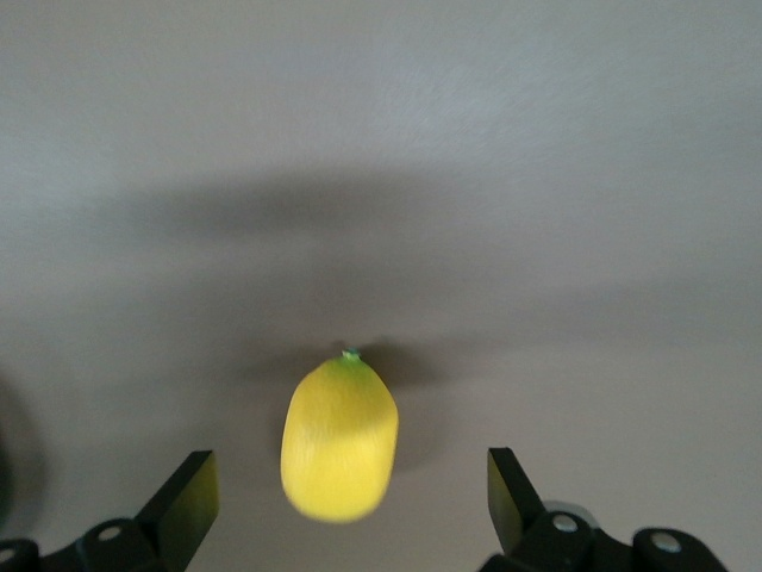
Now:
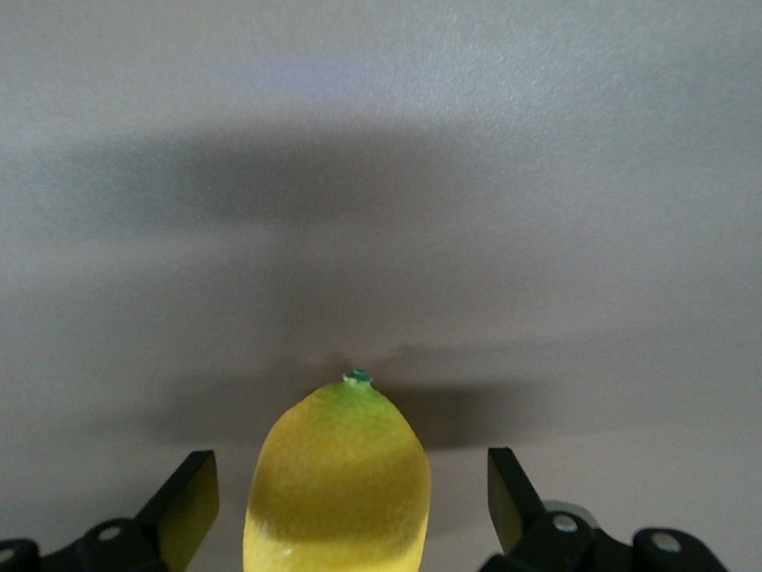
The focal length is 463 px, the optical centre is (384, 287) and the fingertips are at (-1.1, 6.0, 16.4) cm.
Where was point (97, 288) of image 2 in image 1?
[157, 290]
